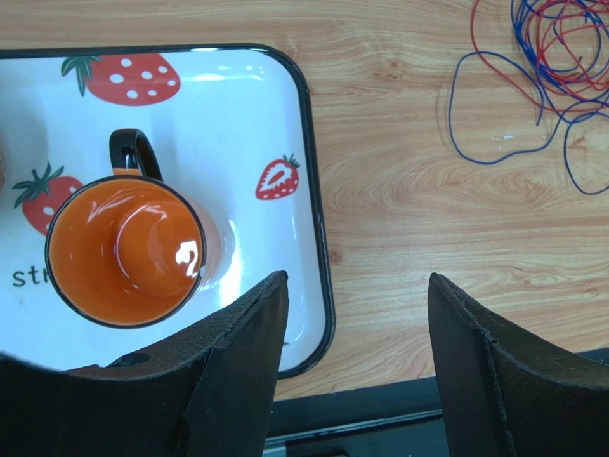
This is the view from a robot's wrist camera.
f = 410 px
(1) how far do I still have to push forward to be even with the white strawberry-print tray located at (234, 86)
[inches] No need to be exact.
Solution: 9 in
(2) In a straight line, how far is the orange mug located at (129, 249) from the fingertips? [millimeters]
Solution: 235 mm
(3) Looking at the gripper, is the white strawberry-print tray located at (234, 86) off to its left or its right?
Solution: left
